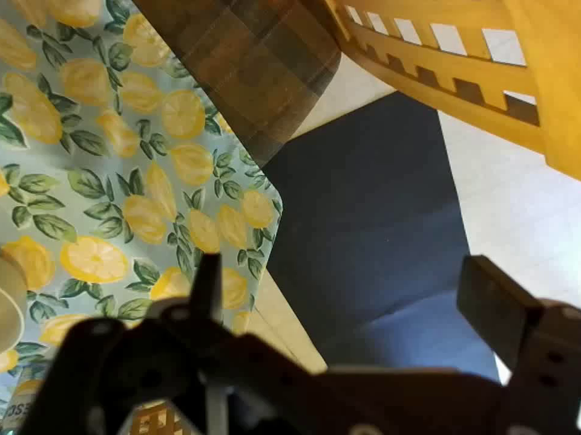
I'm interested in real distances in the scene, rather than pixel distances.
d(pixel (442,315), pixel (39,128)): 1.45m
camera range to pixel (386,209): 1.29m
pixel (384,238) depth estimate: 1.35m
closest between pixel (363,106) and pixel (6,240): pixel (6,240)
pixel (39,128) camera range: 0.44m
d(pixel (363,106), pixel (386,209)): 0.33m
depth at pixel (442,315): 1.58m
